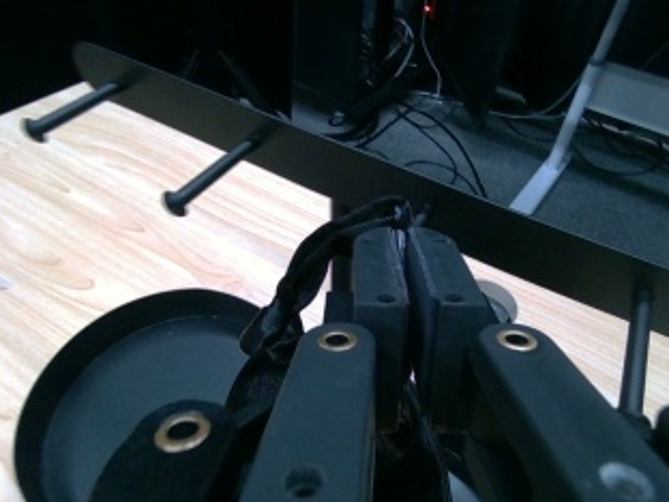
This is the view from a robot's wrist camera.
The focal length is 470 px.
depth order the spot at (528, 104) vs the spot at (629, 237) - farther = the spot at (528, 104)
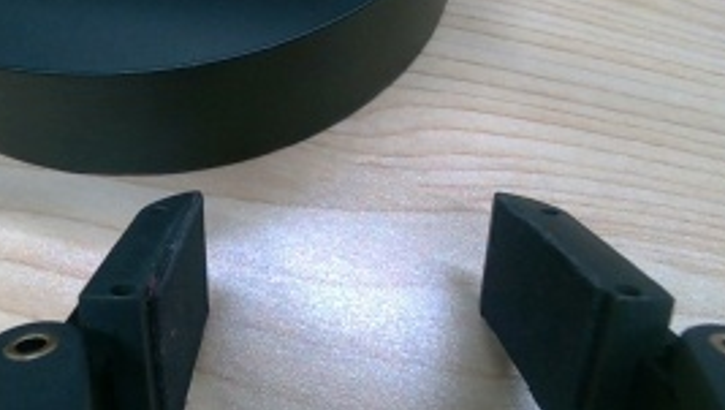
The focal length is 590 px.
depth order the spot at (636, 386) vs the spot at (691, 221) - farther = the spot at (691, 221)
